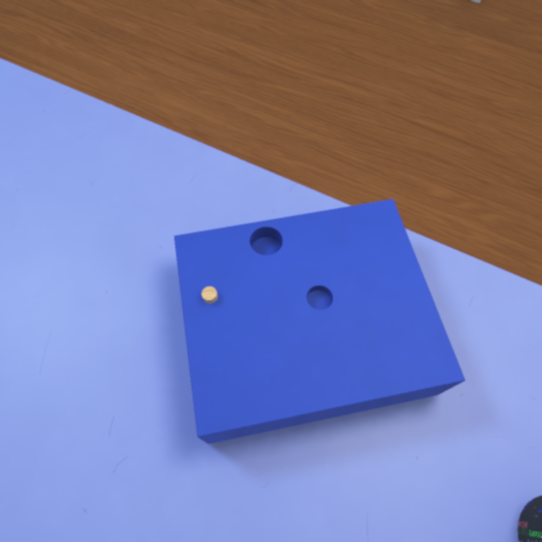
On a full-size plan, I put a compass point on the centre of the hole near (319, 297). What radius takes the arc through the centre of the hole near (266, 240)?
7 cm.

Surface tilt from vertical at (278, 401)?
90 degrees.

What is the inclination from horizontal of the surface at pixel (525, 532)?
90 degrees.

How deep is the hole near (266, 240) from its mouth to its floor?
2 cm.

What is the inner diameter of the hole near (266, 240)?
3 cm.

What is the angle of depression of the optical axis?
64 degrees.

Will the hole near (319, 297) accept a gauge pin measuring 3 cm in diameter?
No.

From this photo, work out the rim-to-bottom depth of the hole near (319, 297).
1 cm.

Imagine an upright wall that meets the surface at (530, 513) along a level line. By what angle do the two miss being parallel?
0 degrees.

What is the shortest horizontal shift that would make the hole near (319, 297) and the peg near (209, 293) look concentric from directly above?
9 cm.

